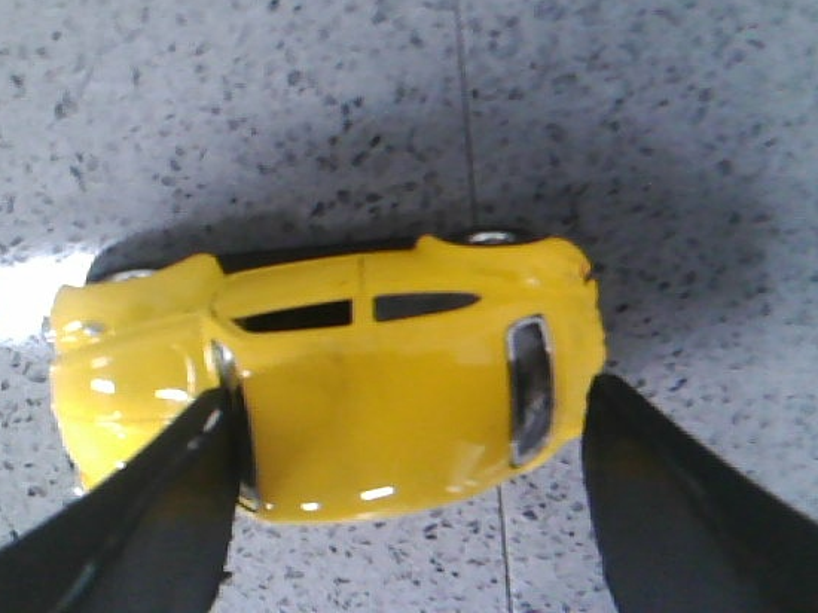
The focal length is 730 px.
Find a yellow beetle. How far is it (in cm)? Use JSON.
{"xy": [405, 378], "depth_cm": 11.1}
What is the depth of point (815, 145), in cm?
15.3
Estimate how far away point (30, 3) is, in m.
0.13
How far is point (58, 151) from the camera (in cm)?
14.0
